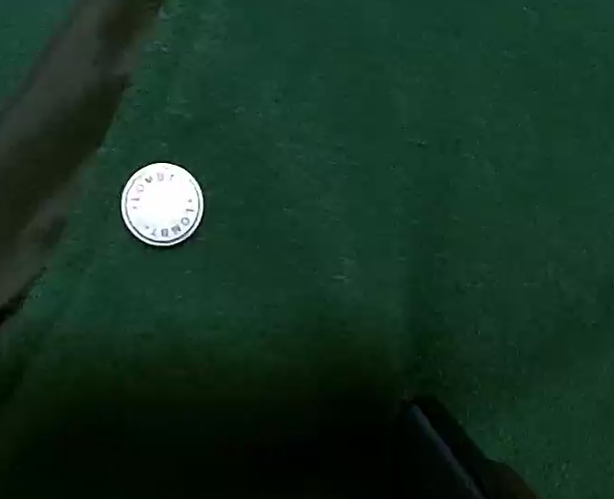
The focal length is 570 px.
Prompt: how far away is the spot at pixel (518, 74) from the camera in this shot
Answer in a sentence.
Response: Along the camera's viewing axis, the spot at pixel (518, 74) is 12 cm out.

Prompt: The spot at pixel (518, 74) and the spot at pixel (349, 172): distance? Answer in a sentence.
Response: A string stretched from the spot at pixel (518, 74) to the spot at pixel (349, 172) would measure 5 cm.

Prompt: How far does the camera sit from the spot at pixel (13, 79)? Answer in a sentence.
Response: Seen from the camera, the spot at pixel (13, 79) lies at a depth of 11 cm.

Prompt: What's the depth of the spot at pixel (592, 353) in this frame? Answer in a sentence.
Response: From where the picture was taken, the spot at pixel (592, 353) is about 11 cm away.

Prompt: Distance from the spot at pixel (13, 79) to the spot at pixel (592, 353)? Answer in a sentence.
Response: The spot at pixel (592, 353) and the spot at pixel (13, 79) are 14 cm apart.

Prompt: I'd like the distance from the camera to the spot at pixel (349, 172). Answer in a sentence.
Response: The distance from the camera to the spot at pixel (349, 172) comes out to 11 cm.

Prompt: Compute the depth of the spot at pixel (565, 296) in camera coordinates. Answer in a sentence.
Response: The spot at pixel (565, 296) appears at a camera distance of 11 cm.

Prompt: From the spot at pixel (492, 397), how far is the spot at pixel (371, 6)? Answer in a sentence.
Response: A straight line from the spot at pixel (492, 397) to the spot at pixel (371, 6) would be 8 cm long.

